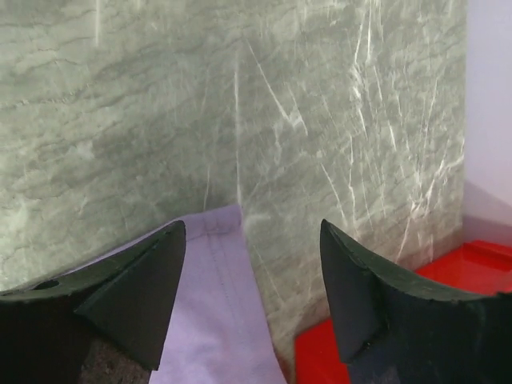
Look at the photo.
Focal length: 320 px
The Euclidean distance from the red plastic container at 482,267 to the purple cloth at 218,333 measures 24.1 cm.
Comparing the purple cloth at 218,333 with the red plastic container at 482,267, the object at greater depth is the red plastic container.
